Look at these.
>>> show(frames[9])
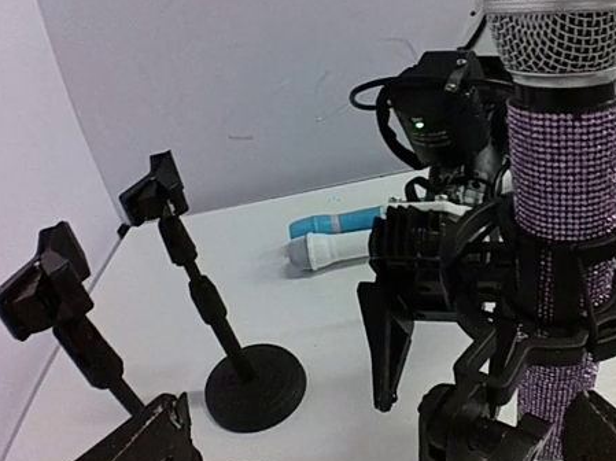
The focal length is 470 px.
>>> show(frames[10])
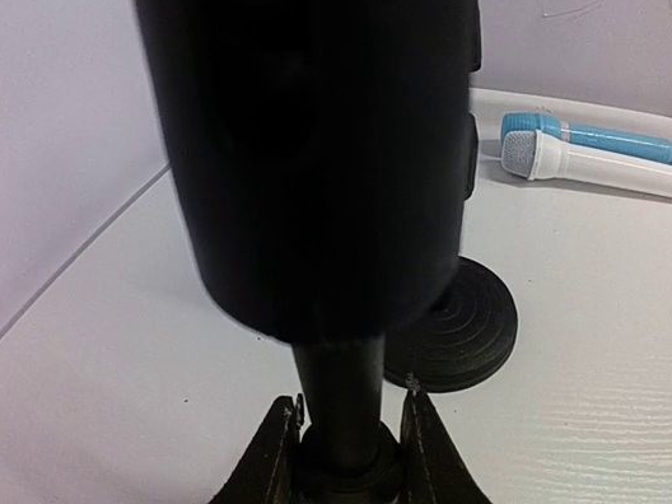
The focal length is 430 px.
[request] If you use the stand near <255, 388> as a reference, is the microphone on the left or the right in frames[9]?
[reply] Right.
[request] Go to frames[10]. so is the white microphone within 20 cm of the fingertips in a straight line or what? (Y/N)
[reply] N.
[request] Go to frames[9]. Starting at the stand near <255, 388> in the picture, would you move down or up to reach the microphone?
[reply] Up.
